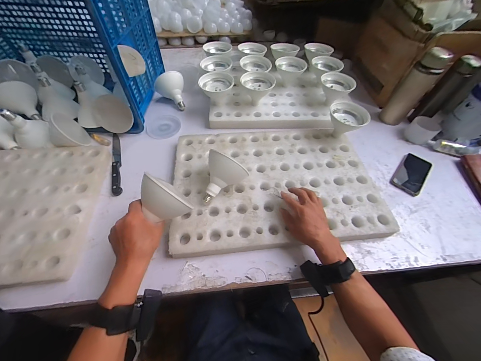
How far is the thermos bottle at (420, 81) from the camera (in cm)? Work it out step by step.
Opposite edges: (445, 48), (387, 124)
True size ≈ 33.5 cm
Size in the image = √((445 − 387)² + (124 − 48)²) = 96 px
Focal length ≈ 200 px
Distance = focal length × true size ÷ size in the image = 200 × 33.5 ÷ 96 = 69.8 cm
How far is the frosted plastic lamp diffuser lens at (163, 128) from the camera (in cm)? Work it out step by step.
Opposite edges: (145, 126), (181, 126)
True size ≈ 12.7 cm
Size in the image = 181 − 145 = 36 px
Distance = focal length × true size ÷ size in the image = 200 × 12.7 ÷ 36 = 70.6 cm
